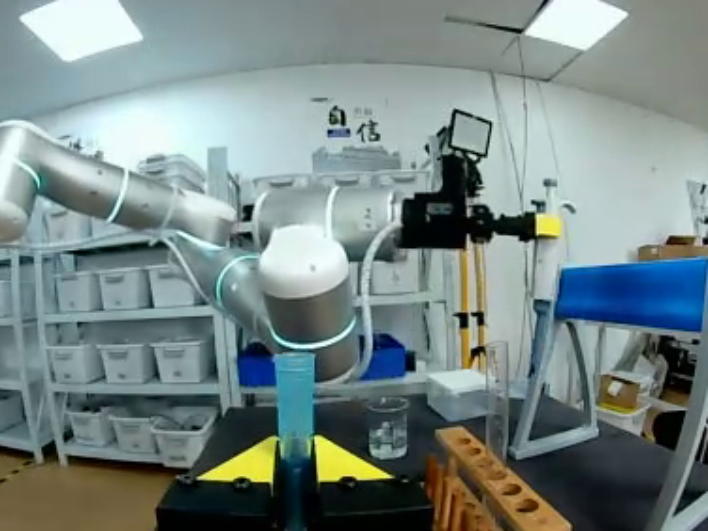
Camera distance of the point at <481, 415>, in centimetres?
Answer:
Approx. 69.1 cm.
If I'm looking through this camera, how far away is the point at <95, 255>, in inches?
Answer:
Approx. 90.1 in.
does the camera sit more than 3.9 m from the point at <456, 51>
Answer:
No.
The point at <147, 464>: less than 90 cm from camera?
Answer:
No.
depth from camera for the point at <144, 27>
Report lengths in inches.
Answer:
Approx. 73.2 in.
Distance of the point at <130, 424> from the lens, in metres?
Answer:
Approx. 1.806 m.
